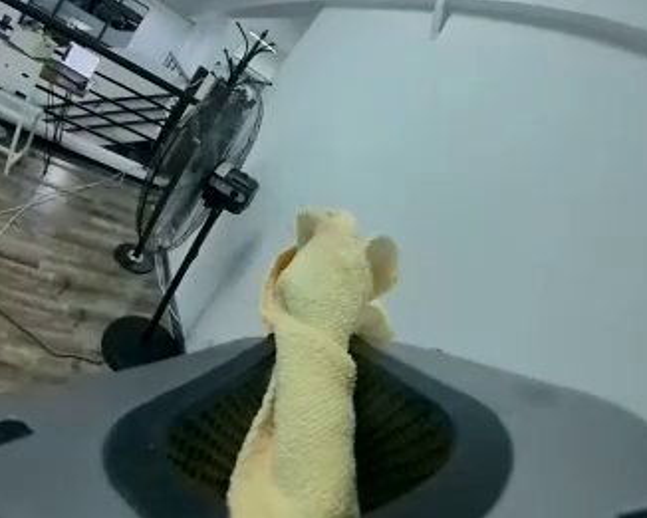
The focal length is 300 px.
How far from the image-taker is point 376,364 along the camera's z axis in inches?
3.70

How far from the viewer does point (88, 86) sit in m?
1.718

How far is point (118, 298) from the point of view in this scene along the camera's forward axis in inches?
62.34

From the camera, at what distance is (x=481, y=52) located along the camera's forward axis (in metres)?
0.777

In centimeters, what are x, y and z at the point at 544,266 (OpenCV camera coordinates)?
(51.3, 3.9, 61.7)

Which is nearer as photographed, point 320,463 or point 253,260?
point 320,463

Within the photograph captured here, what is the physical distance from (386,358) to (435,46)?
121.9cm

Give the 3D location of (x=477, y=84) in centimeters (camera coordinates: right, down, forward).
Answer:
(49.9, -53.1, 77.9)

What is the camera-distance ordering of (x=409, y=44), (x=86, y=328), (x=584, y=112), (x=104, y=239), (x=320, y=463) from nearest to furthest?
(x=320, y=463) → (x=584, y=112) → (x=409, y=44) → (x=86, y=328) → (x=104, y=239)

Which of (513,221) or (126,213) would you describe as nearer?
(513,221)

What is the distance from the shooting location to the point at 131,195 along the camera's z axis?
8.088ft

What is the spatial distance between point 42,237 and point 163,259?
84.7cm

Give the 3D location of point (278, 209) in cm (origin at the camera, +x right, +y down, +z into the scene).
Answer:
(-19.9, -21.7, 130.1)

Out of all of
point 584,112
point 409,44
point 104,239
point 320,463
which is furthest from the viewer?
point 104,239

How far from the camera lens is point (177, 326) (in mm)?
1683

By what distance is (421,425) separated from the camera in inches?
2.97

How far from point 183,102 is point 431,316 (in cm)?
320.3

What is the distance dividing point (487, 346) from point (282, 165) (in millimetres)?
1118

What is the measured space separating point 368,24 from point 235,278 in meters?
1.423

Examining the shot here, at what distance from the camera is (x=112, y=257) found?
5.832 ft

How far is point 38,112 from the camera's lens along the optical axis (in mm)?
1790

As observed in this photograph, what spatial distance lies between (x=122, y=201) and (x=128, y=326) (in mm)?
1405

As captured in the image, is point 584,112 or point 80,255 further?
point 80,255
